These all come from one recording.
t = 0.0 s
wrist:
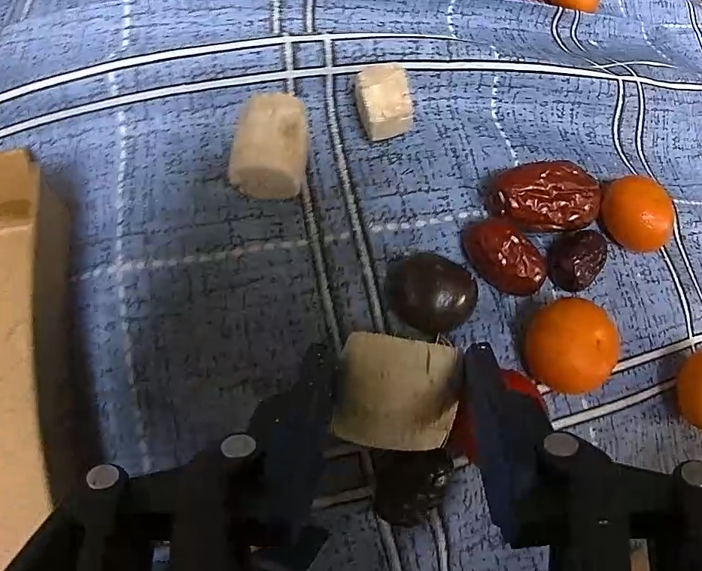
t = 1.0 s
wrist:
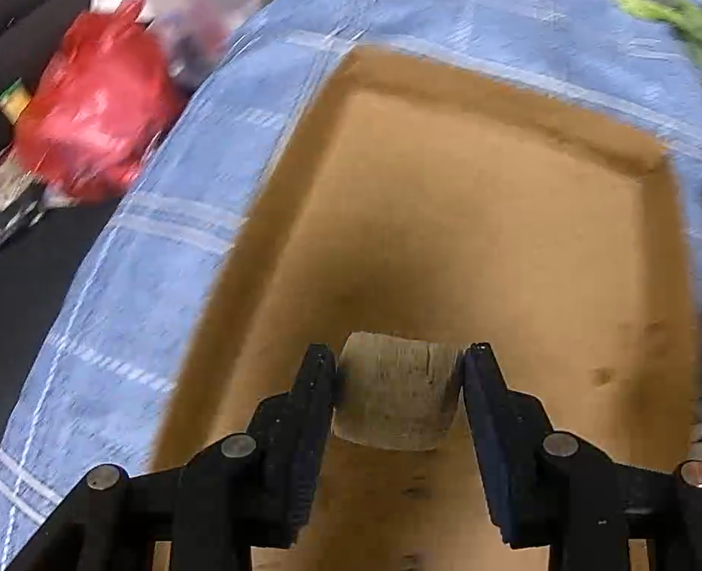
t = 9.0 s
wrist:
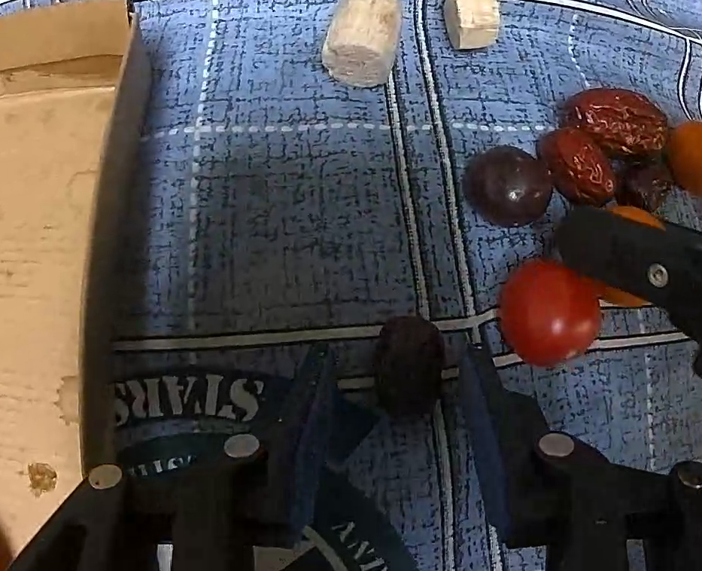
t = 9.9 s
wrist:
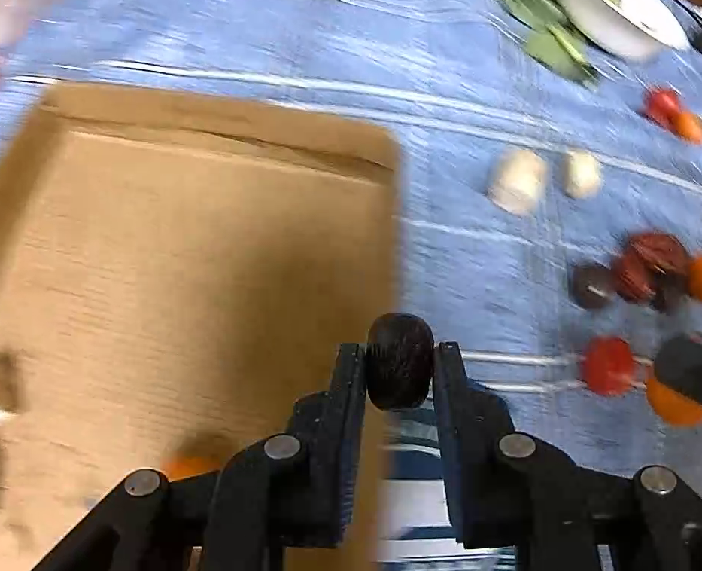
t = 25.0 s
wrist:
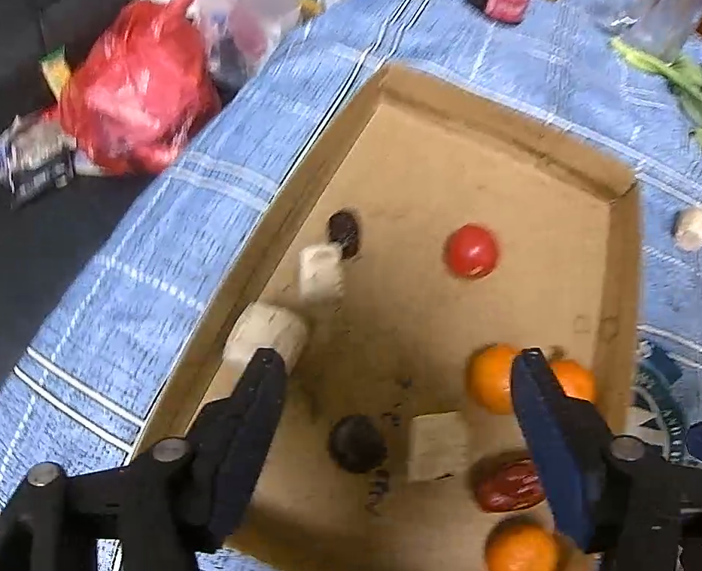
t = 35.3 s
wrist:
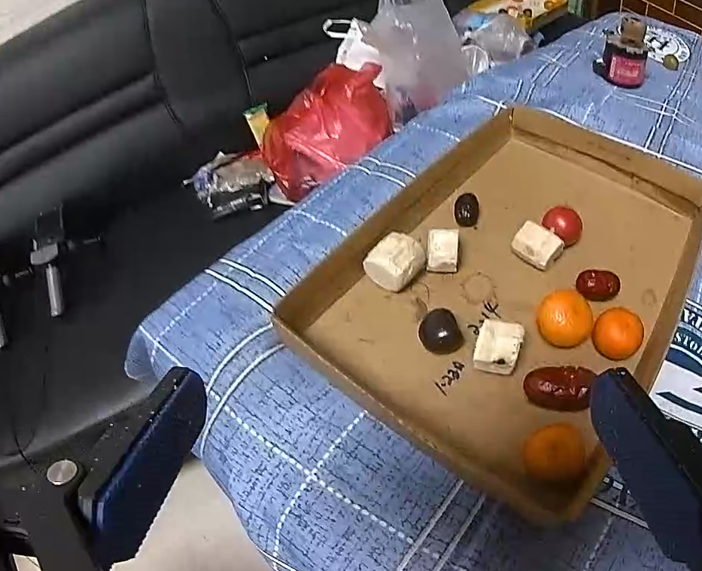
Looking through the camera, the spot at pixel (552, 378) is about 23.7 centimeters away.
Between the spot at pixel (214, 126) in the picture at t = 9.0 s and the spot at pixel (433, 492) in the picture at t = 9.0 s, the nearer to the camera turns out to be the spot at pixel (433, 492) in the picture at t = 9.0 s.
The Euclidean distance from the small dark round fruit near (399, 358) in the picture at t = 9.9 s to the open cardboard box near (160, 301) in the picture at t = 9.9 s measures 13.1 centimeters.
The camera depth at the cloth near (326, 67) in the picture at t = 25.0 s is 32.5 centimeters.
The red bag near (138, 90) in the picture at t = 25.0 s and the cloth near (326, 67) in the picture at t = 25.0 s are 36.3 centimeters apart.
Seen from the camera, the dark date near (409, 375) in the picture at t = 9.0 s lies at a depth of 12.1 centimeters.
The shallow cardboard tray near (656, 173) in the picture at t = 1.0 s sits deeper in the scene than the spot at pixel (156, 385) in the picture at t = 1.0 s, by 4.7 centimeters.
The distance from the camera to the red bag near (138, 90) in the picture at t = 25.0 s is 54.3 centimeters.
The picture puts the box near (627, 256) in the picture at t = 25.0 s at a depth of 26.2 centimeters.
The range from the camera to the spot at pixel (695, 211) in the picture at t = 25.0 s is 29.1 centimeters.
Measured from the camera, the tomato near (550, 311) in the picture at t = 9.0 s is 11.9 centimeters away.
